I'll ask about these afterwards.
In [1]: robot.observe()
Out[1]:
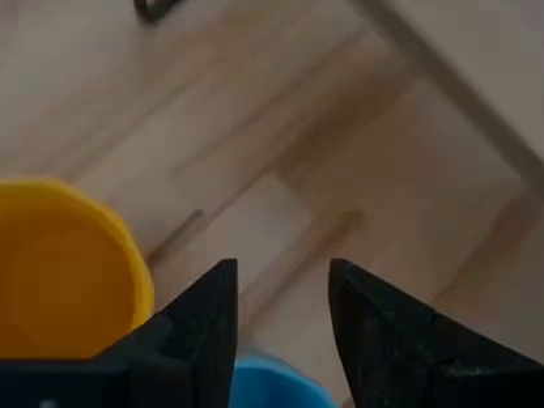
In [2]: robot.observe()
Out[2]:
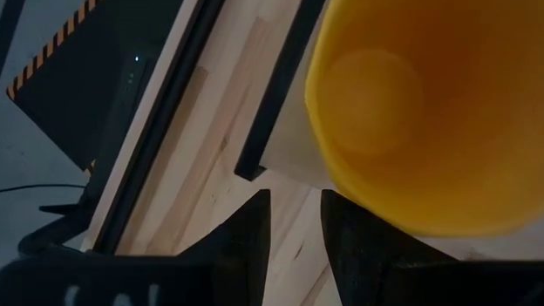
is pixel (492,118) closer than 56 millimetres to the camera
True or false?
false
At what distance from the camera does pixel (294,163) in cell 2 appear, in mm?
about 177 millimetres
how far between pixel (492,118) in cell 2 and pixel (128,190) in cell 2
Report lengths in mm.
about 334 millimetres
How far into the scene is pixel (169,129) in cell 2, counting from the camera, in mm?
about 325 millimetres
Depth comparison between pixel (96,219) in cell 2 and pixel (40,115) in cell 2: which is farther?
pixel (40,115) in cell 2
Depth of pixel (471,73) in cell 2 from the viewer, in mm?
about 115 millimetres
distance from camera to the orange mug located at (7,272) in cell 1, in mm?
about 202 millimetres
